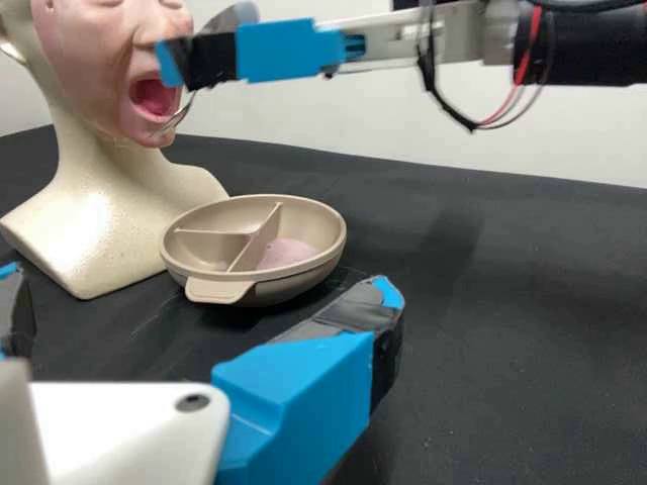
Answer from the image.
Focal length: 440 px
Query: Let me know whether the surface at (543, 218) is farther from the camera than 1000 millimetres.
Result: no
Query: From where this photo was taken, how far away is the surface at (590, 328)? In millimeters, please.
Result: approx. 359 millimetres
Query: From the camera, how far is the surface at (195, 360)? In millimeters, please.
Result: approx. 349 millimetres
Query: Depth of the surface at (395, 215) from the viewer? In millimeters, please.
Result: approx. 544 millimetres
